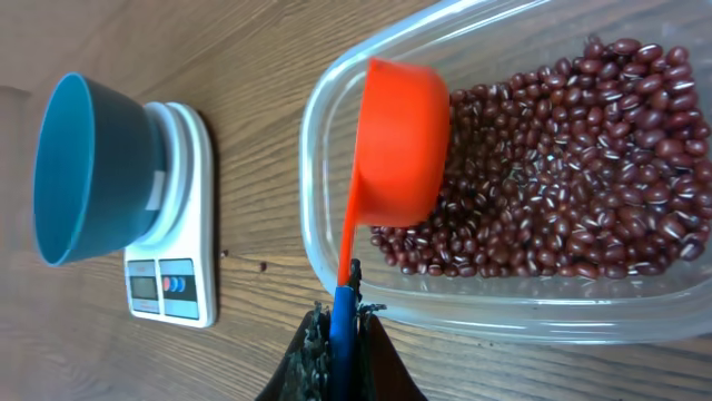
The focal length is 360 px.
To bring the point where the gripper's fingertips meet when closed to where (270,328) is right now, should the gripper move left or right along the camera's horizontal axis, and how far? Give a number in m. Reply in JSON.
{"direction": "left", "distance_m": 0.064}

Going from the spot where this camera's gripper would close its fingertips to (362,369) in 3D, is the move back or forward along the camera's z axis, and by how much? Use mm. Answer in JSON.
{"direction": "back", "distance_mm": 24}

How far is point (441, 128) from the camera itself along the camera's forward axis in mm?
120

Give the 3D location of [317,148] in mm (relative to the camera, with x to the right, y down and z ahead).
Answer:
(-17, -24, 171)

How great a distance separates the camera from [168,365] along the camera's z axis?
0.37 metres

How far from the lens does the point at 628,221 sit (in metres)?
0.13

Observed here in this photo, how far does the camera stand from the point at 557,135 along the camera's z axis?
15.0 cm

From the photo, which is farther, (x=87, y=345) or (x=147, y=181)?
(x=87, y=345)

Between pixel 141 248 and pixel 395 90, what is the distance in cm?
36.2

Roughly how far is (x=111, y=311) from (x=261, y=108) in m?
0.36

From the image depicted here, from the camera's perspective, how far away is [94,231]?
278 mm

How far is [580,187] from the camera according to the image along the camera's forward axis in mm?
141

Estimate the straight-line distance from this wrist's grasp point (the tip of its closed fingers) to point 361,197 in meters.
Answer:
0.04

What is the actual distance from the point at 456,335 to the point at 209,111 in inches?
12.19

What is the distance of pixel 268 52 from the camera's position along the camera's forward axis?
1.033 ft

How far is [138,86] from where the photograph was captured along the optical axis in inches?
18.89

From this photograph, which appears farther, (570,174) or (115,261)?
(115,261)

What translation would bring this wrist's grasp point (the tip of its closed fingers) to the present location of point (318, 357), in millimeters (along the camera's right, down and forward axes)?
(-6, -5, -26)

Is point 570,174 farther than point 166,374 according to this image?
No

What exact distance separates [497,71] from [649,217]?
104mm

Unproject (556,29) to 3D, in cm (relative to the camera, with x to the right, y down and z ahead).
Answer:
(10.0, -8.3, 17.7)

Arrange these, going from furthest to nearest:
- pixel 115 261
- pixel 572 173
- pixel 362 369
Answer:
1. pixel 115 261
2. pixel 572 173
3. pixel 362 369

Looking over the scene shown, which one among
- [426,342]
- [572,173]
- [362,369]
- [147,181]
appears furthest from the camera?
[147,181]

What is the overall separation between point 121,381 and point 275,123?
1.245 feet

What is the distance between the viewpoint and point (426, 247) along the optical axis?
0.568 feet

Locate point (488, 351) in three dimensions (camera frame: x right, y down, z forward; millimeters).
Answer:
(69, 78, 183)

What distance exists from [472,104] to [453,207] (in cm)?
5.1
